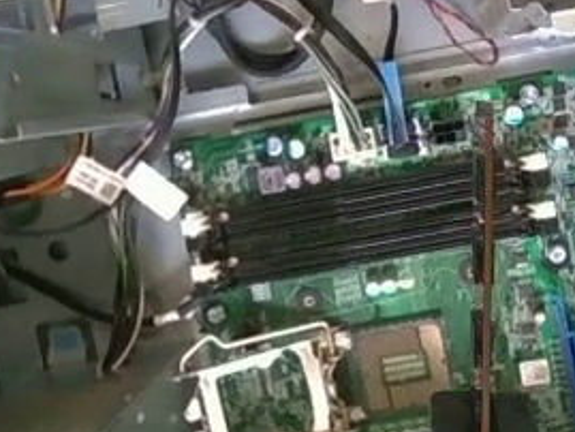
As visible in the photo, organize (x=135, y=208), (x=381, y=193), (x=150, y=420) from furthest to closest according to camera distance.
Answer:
(x=135, y=208)
(x=381, y=193)
(x=150, y=420)

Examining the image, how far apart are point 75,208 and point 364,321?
0.470 ft

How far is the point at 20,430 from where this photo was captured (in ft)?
1.116

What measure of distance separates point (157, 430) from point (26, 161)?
121 mm

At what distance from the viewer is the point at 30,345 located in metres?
0.424

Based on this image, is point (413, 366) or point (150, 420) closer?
point (150, 420)

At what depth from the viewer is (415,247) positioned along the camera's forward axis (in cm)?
37.2

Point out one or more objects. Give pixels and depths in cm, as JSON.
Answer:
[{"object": "processor socket", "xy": [272, 394], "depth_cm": 39.9}]

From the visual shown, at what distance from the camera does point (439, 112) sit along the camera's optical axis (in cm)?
36.4

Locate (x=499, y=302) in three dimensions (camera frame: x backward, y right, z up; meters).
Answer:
(-0.374, 0.095, -0.039)

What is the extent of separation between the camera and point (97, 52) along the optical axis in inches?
13.25

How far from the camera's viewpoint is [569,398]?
37.5 cm

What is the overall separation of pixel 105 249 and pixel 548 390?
21.4 cm

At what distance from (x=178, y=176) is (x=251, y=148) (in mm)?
35

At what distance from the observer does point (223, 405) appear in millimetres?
396

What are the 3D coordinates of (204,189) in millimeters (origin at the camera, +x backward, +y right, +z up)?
(-389, -36, 12)

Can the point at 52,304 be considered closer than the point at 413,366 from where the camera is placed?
No

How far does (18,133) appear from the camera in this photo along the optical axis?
0.846 ft
